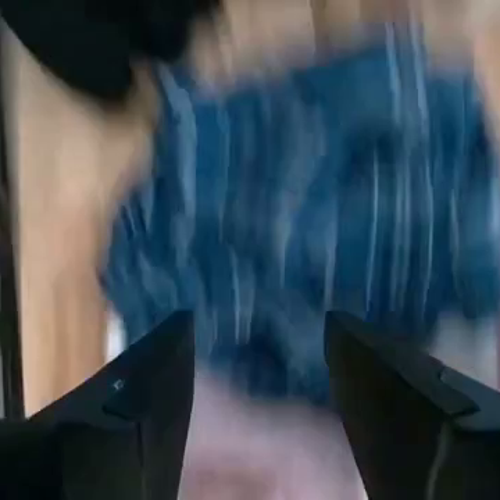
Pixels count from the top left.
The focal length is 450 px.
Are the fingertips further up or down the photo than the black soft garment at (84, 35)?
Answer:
down
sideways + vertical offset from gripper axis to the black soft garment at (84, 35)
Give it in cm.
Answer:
left by 14.4; up by 9.6
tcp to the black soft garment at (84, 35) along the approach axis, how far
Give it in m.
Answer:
0.362
